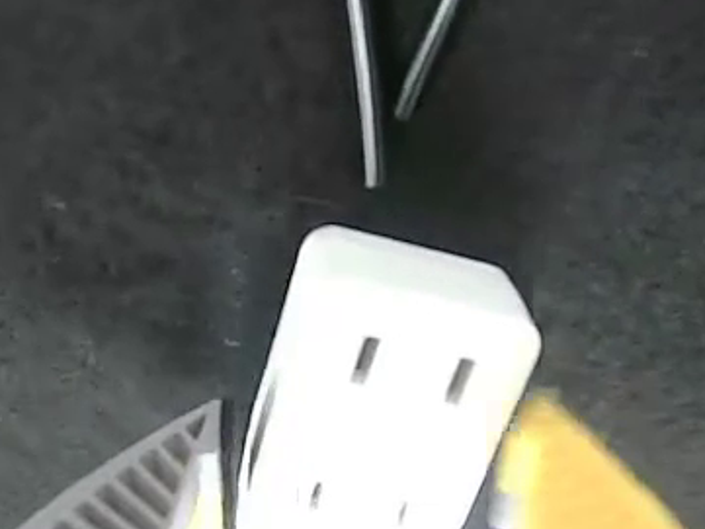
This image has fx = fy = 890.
Q1. What is the depth value of the surface at (428, 200)?
a. 18.4cm b. 12.6cm c. 8.7cm d. 5.9cm
A1. b.

Q2. depth of the surface at (213, 79)
a. 11.8cm b. 2.6cm c. 1.2cm d. 5.5cm
A2. a.

Q3. The surface at (545, 469) is how far from the camera?
a. 22.1cm b. 11.5cm
A3. b.

Q4. How far is the surface at (545, 469) located from the surface at (428, 200)?
a. 0.8cm b. 3.9cm c. 8.7cm d. 1.8cm
A4. b.

Q5. How far is the surface at (641, 297) from where the picture was taken?
a. 13.4cm b. 19.9cm
A5. a.

